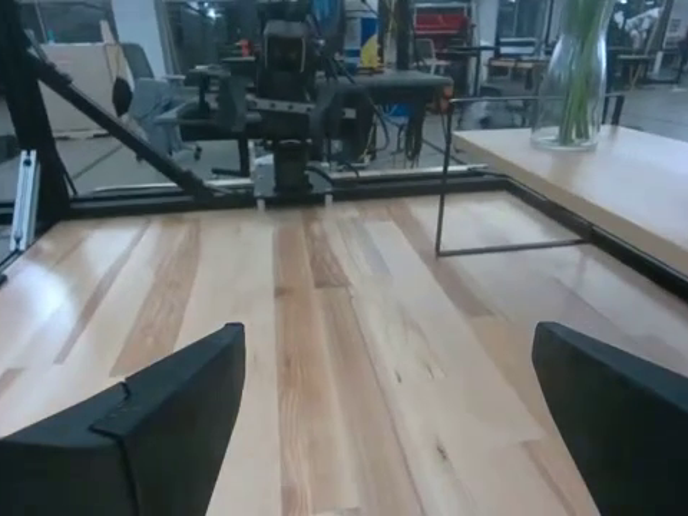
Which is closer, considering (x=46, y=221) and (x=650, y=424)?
(x=650, y=424)

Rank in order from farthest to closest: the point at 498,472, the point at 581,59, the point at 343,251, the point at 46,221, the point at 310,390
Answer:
the point at 46,221 > the point at 343,251 > the point at 581,59 > the point at 310,390 > the point at 498,472

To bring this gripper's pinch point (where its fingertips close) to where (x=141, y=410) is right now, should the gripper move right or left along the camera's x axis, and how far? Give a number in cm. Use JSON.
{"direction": "left", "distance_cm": 4.0}

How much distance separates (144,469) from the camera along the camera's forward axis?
0.064 m

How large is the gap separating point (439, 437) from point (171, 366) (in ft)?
0.872

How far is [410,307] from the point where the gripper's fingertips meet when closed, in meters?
0.355

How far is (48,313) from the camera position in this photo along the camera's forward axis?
1.512 feet

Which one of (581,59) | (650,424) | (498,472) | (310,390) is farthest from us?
(581,59)

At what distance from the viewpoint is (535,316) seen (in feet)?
1.446

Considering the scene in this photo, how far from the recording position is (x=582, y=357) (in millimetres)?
87

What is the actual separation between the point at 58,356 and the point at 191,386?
1.290 ft

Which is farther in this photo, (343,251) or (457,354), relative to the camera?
(343,251)

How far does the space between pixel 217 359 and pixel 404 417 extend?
0.264 meters

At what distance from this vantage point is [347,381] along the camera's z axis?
14.20 inches

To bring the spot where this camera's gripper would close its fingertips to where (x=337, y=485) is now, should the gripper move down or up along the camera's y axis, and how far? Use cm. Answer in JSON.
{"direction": "down", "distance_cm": 11.7}

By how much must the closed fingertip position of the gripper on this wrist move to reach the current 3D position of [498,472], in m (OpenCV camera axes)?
(0.083, 0.112, 0.172)

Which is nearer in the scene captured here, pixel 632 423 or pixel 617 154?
pixel 632 423

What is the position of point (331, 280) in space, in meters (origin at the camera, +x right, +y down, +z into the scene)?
(-0.013, 0.025, 0.513)

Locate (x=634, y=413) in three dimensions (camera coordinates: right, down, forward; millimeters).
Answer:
(47, 25, 74)

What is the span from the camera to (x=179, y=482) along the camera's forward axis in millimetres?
74

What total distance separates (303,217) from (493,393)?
0.422 metres

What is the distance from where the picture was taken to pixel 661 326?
41.9 centimetres

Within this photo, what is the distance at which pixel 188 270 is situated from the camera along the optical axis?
1.777 ft

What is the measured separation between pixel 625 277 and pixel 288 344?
37.6 centimetres

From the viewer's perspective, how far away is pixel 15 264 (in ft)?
1.863

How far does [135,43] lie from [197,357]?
449.0 centimetres

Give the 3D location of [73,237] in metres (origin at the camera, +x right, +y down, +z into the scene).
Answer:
(-0.374, -0.029, 0.642)
